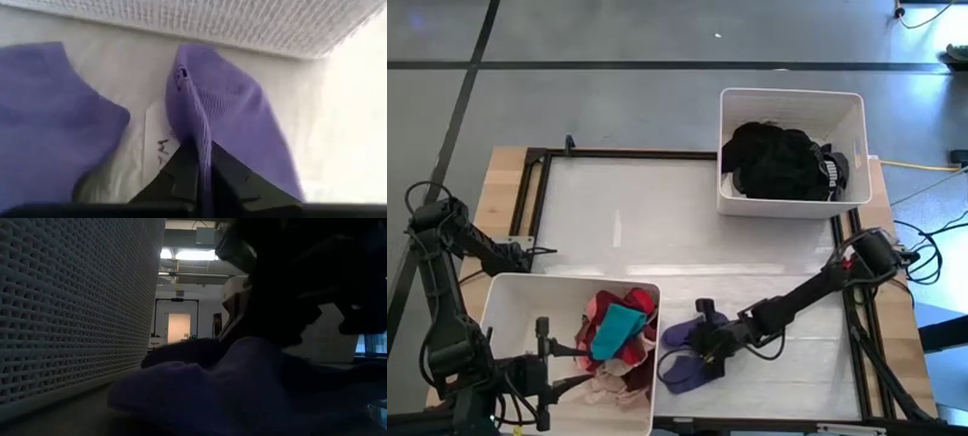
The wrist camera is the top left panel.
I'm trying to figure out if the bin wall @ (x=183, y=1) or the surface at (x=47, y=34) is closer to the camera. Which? bin wall @ (x=183, y=1)
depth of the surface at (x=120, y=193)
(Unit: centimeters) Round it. 11
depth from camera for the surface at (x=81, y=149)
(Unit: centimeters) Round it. 12
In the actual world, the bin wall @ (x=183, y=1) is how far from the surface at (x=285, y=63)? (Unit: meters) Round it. 0.07
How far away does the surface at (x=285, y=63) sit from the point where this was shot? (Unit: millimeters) 159
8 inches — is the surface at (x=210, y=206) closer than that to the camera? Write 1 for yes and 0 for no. 1
